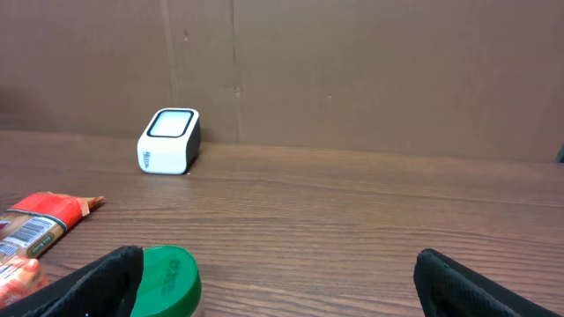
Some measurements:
If you want to line up with the green lid, is it a left or a right move?

Horizontally, the green lid is offset from the gripper to the left.

What's the remaining forward stroke to the green lid?

Along where the gripper points, the separation between its tips and the green lid is 2.7 in.

In the approach direction, what's the distance between the fingertips and the packet at (40,218)?

The fingertips would draw even with the packet at (40,218) after a forward move of 8.5 in.

Align with the packet at (40,218): left or right?

The packet at (40,218) is positioned to the gripper's left.

